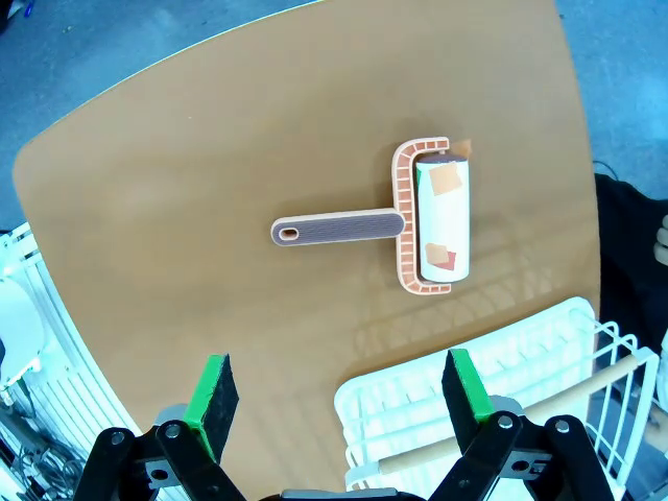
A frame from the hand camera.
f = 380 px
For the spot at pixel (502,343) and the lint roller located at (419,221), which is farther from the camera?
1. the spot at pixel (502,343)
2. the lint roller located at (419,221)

1

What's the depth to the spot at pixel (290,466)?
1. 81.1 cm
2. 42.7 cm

2

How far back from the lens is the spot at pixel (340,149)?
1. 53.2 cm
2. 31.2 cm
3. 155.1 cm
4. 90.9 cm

2

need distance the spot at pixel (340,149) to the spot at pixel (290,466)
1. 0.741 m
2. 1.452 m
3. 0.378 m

3

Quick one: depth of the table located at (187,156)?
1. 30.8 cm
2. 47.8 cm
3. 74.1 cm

1

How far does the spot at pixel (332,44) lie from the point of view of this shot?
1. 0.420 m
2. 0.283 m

2

